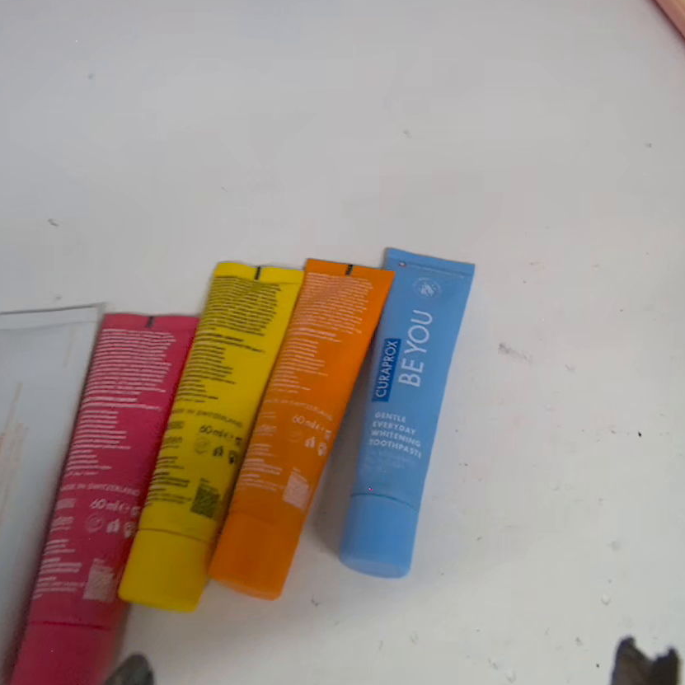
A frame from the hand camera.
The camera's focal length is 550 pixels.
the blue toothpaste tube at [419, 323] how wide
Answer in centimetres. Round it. About 3 centimeters.
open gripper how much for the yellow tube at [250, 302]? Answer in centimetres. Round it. About 3 centimeters.
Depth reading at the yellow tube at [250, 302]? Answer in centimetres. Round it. About 26 centimeters.
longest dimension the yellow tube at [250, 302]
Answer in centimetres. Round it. About 15 centimeters.
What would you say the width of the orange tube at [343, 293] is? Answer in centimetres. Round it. About 3 centimeters.
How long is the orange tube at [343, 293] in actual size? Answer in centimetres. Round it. About 15 centimeters.
